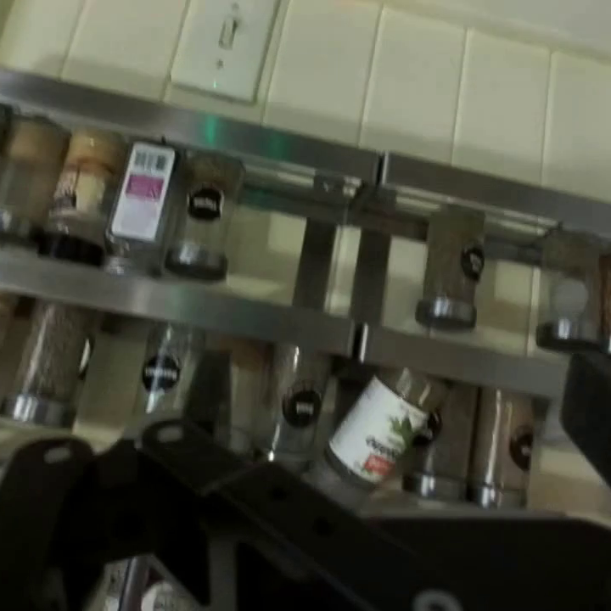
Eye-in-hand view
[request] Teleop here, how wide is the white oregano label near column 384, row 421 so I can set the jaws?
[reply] around 1.7 inches
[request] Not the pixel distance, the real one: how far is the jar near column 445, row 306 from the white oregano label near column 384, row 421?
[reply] around 4.1 inches
